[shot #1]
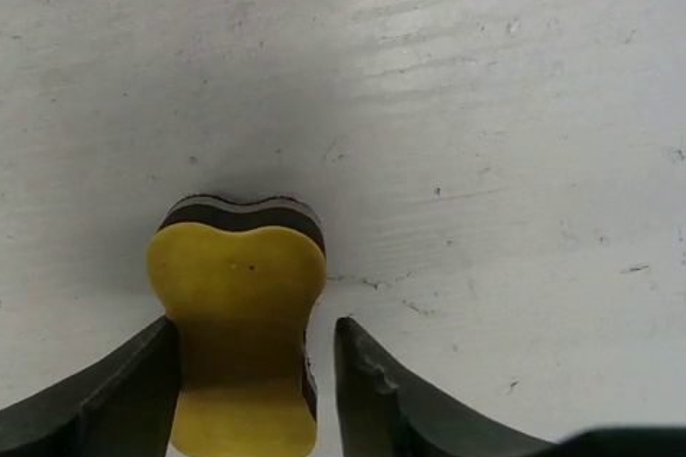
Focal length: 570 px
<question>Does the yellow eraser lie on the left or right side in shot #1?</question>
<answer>left</answer>
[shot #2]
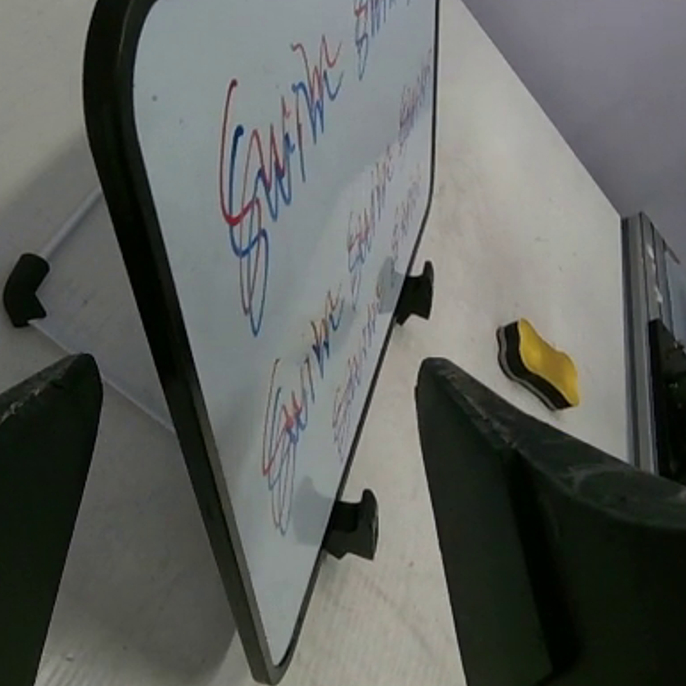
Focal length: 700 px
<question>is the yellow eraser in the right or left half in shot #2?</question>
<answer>right</answer>
